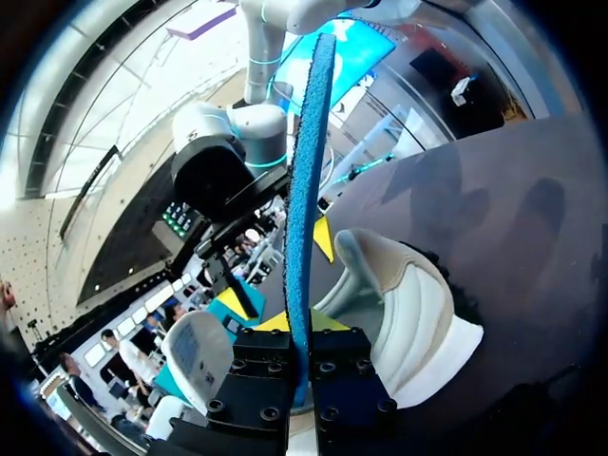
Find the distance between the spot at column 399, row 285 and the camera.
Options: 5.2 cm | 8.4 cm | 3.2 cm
8.4 cm
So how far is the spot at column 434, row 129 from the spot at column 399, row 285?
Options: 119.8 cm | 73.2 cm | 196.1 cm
196.1 cm
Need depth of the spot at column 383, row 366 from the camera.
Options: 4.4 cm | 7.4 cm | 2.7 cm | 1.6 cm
7.4 cm
